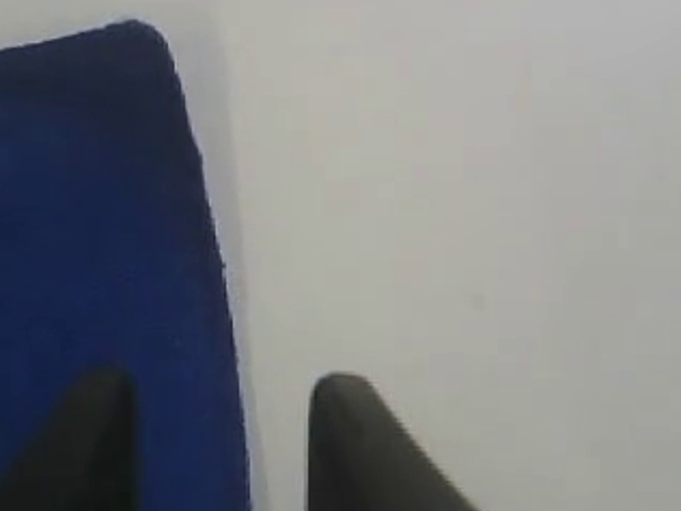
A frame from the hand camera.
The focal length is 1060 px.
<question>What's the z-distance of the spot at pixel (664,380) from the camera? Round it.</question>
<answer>0.26 metres.</answer>
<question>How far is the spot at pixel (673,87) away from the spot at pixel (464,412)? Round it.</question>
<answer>0.10 metres.</answer>
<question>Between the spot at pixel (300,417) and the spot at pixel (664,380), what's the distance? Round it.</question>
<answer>0.08 metres.</answer>
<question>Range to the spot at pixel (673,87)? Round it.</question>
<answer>0.27 metres.</answer>
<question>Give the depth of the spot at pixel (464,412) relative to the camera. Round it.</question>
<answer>0.25 metres.</answer>
